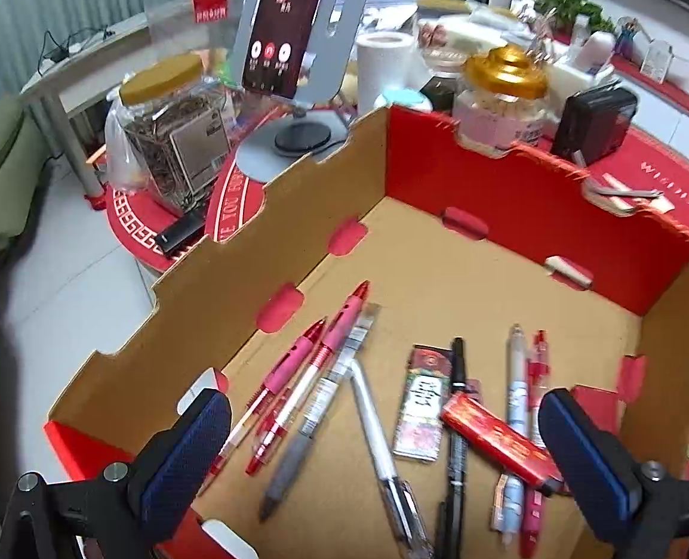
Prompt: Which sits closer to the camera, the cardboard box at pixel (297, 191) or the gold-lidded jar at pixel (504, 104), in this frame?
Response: The cardboard box.

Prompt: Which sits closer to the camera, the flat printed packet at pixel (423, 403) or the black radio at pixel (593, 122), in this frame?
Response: The flat printed packet.

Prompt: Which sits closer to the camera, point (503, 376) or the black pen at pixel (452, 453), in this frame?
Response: The black pen at pixel (452, 453).

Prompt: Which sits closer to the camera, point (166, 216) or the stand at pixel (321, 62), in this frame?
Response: The stand at pixel (321, 62).

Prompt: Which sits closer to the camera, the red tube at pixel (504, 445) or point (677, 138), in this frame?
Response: The red tube at pixel (504, 445).

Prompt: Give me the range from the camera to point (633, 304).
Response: 21.3 centimeters.

